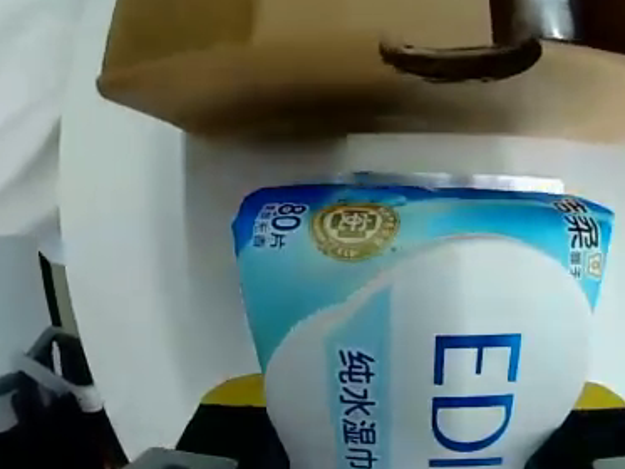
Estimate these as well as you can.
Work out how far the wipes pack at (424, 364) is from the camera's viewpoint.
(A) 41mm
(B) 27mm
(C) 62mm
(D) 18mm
(C)
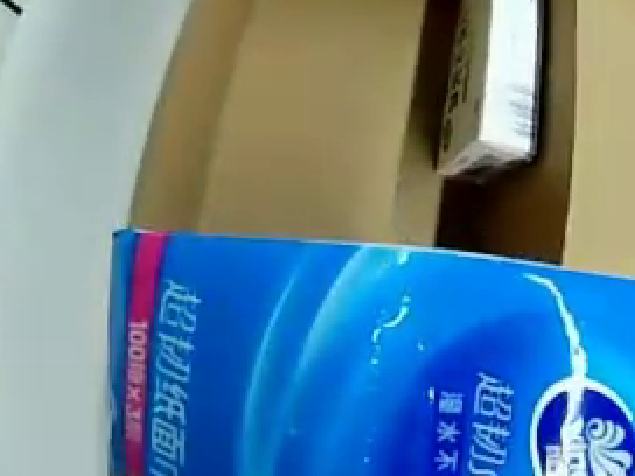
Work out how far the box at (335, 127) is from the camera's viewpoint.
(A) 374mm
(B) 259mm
(B)
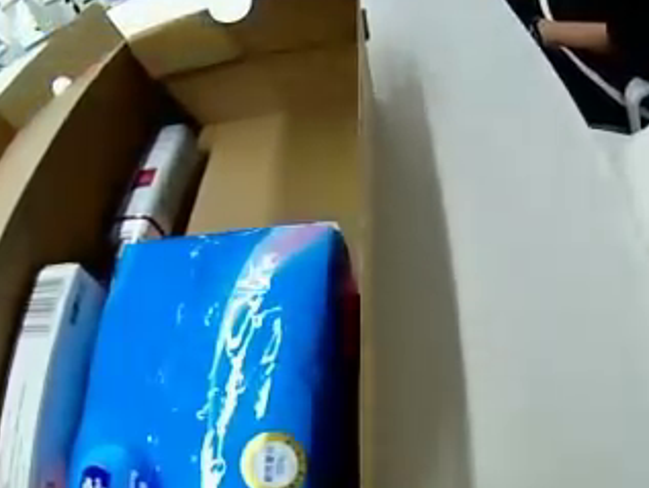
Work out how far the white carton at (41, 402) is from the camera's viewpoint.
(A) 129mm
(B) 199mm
(A)
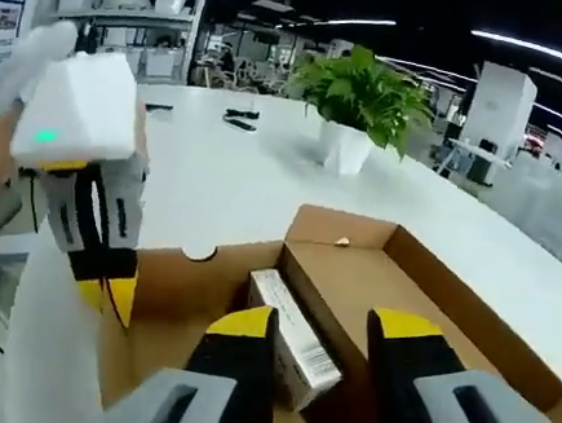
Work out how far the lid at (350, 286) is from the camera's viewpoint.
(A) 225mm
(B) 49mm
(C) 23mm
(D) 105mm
(A)
